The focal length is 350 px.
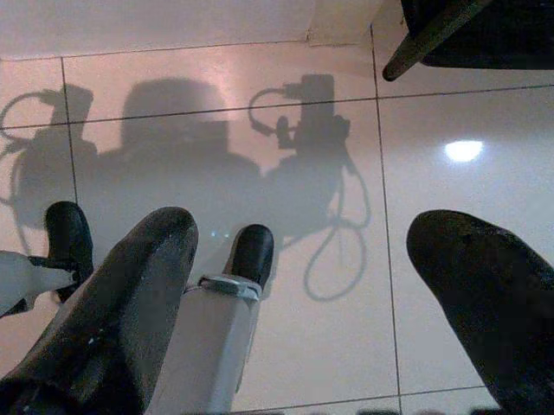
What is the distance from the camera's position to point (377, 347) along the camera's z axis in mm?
670

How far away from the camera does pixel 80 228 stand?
623 mm

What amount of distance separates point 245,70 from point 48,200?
43.0cm

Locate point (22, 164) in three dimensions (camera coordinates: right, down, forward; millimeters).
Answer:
(-461, -72, 630)

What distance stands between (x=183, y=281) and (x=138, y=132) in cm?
60.3

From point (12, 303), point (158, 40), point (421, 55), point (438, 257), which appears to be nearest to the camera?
point (438, 257)

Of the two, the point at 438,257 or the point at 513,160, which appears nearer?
the point at 438,257

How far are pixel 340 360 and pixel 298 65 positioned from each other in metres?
0.563

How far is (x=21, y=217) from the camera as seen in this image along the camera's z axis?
0.636 m

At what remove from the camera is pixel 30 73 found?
0.623m

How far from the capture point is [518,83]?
25.62 inches

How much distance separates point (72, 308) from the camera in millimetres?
63

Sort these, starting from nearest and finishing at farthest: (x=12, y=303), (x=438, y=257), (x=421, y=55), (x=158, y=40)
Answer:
(x=438, y=257), (x=12, y=303), (x=421, y=55), (x=158, y=40)

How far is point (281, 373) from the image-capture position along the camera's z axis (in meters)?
0.668

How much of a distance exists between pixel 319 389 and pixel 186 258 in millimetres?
678

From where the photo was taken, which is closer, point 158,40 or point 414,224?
point 414,224

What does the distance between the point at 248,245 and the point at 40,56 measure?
50.3 centimetres

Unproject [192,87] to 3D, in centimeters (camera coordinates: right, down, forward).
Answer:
(-15.3, -21.2, 63.3)

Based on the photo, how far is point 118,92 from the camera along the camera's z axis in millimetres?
629

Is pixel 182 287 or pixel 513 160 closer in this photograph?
pixel 182 287

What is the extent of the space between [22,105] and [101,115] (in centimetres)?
14.0

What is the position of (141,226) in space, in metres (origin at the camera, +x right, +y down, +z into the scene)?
(-0.034, 0.006, 0.088)

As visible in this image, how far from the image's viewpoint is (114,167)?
63.5 centimetres
